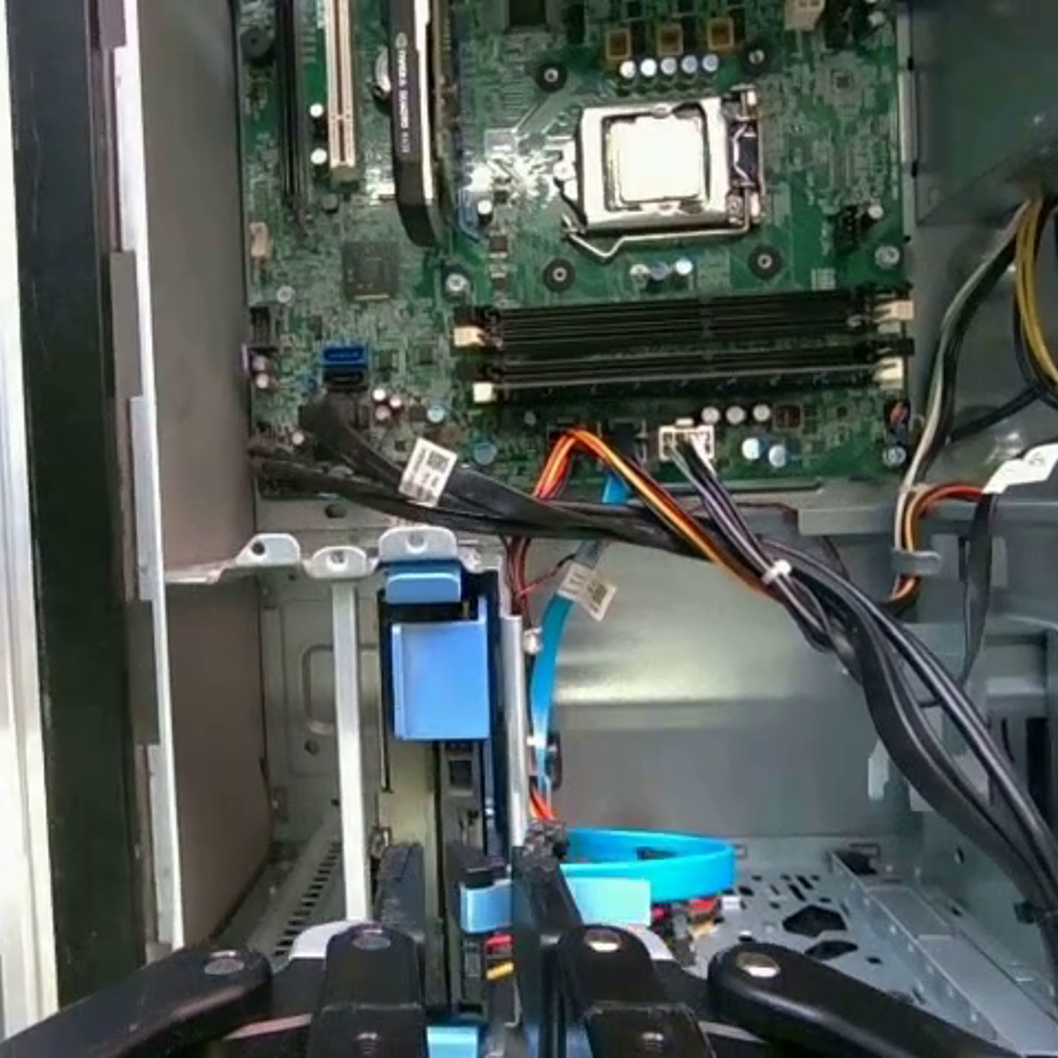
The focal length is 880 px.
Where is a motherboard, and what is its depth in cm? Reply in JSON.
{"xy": [536, 219], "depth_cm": 32.9}
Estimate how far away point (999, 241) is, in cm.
31.9
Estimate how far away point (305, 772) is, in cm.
35.7
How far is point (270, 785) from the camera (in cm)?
35.4
